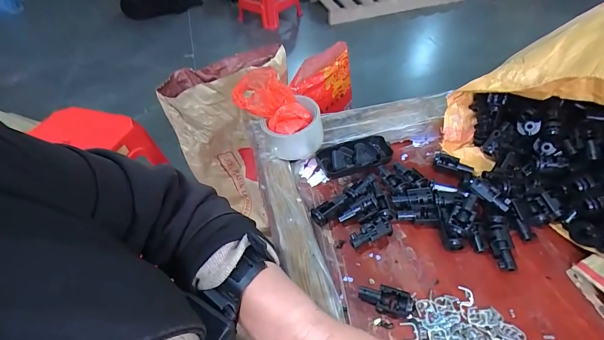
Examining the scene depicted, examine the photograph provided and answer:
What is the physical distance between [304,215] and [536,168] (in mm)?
321

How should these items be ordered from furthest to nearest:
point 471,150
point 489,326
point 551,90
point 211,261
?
point 471,150 → point 551,90 → point 489,326 → point 211,261

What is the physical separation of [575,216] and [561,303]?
0.350ft

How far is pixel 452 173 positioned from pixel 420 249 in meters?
0.140

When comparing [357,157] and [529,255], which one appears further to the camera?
[357,157]

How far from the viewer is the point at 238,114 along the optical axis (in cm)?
81.1

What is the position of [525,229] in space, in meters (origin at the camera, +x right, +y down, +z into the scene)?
(0.270, 0.072, 0.385)

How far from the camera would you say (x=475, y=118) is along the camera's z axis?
19.88 inches

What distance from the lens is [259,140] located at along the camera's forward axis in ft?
1.657

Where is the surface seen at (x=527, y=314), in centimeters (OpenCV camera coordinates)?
(23.6, 15.2, 33.5)

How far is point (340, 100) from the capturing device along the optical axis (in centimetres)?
86.5

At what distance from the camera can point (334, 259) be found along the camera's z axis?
1.248 feet

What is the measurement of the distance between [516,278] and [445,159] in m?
0.181

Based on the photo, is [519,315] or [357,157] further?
[357,157]

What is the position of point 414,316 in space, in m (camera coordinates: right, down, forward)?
(0.117, 0.153, 0.333)

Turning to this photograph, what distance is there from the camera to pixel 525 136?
447 millimetres

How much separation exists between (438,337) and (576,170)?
27.4cm

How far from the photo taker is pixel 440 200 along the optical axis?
1.360 feet

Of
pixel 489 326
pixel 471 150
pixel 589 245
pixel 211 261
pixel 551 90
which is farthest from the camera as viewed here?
pixel 471 150

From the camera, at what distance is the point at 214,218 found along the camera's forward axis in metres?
0.284

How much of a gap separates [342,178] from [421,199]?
111 millimetres

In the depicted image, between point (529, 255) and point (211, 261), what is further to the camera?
point (529, 255)

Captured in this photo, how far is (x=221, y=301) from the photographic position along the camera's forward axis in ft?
0.854
